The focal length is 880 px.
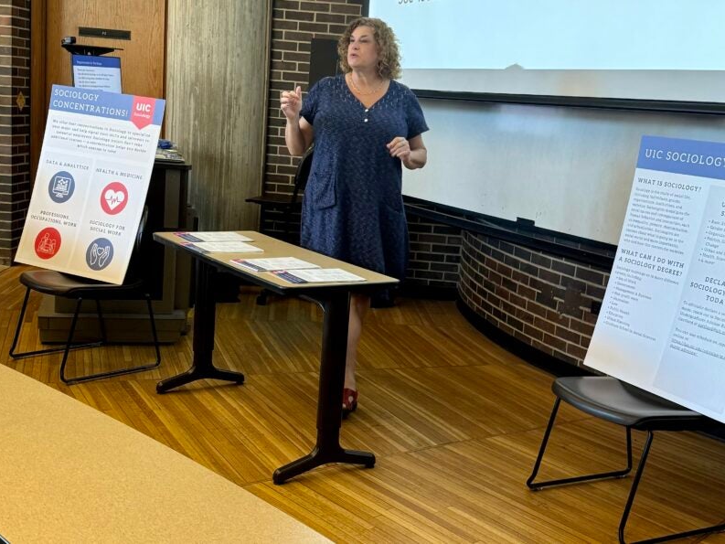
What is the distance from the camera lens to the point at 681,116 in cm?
355

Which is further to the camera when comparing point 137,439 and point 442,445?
point 442,445

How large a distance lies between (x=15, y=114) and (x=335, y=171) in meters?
3.47

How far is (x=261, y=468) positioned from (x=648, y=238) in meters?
1.59

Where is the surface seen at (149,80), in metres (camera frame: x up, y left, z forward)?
(1.38, 1.53, 6.29)

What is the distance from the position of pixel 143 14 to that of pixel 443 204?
2737 mm

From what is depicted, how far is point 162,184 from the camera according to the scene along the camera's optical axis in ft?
14.9

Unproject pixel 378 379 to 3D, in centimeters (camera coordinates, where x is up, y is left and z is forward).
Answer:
(-54, -8, 435)

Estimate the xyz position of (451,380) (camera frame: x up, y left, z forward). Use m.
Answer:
(-0.55, -0.45, 4.42)

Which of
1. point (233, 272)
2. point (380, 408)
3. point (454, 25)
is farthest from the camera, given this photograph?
point (454, 25)

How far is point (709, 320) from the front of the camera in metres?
2.80

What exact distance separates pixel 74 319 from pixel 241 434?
1041 mm

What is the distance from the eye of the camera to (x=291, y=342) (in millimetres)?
4889

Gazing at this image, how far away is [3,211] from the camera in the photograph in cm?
624

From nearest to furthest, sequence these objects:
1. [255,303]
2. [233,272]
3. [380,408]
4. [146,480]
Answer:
[146,480], [233,272], [380,408], [255,303]

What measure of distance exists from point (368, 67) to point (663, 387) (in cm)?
174

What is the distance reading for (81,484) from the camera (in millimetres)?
1404

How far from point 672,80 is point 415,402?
179cm

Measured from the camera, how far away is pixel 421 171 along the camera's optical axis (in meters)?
5.28

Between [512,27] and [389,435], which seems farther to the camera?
[512,27]

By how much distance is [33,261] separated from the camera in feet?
13.7

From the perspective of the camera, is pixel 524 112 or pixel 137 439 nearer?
pixel 137 439

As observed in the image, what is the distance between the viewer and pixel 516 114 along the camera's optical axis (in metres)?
4.43
